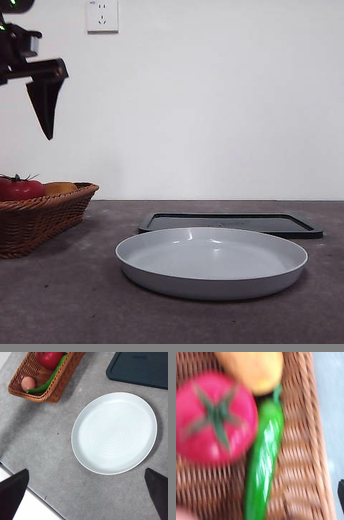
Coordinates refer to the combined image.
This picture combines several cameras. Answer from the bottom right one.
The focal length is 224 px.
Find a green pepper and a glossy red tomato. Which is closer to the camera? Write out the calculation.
Green pepper: at (262, 463), depth: about 22.5 cm
Glossy red tomato: at (210, 416), depth: about 18.1 cm
Comparison: 18.1 < 22.5
Answer: glossy red tomato
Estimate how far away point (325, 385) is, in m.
0.27
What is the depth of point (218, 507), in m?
0.25
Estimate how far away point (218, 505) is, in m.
0.25
